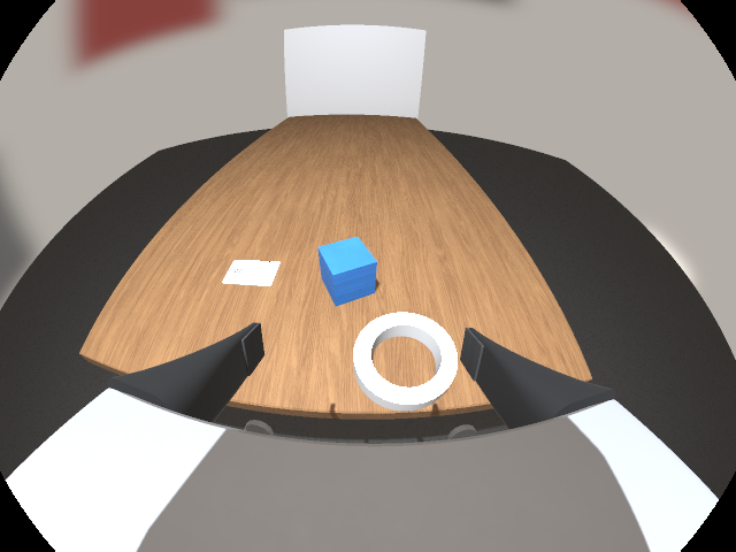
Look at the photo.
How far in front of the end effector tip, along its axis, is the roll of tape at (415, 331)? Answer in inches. About 7.2in
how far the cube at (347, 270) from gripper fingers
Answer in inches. About 8.1in
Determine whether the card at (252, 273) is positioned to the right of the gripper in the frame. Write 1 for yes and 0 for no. 0
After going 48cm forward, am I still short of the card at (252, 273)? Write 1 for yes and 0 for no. 0
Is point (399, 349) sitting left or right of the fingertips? Right
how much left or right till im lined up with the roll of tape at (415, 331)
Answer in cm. Right by 6.0cm
